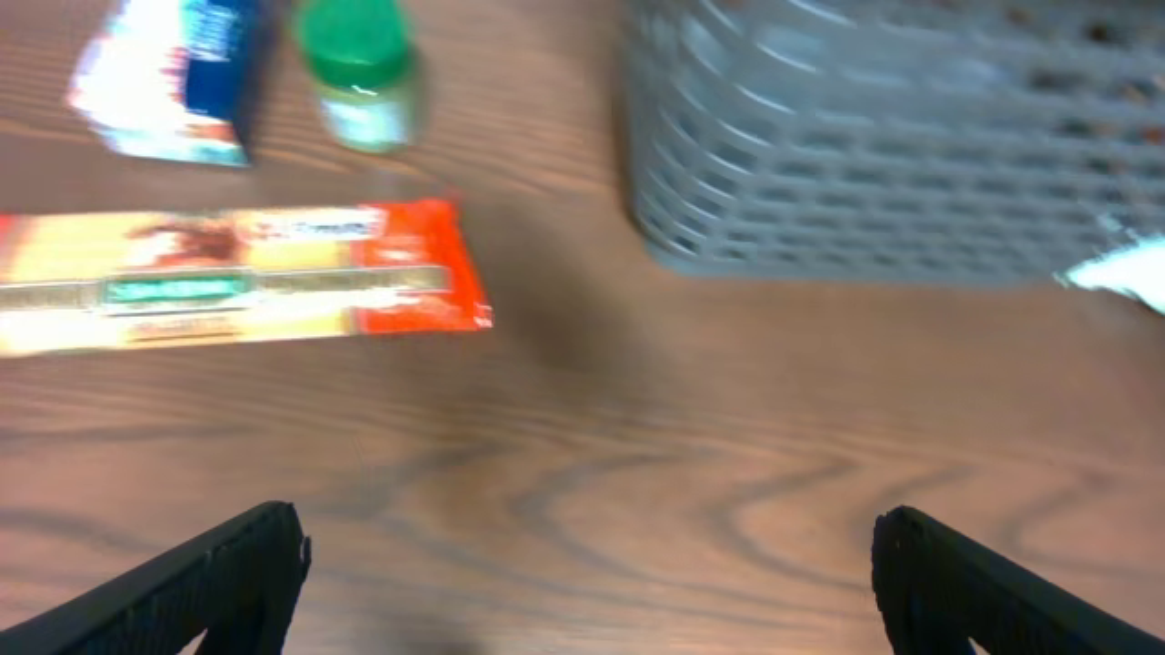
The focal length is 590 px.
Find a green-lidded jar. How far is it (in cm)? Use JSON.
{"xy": [354, 30], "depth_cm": 34.5}
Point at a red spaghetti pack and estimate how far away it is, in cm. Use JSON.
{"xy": [142, 279], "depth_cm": 32.0}
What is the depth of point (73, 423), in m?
0.313
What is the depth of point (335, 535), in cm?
31.2
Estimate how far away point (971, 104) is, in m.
0.233
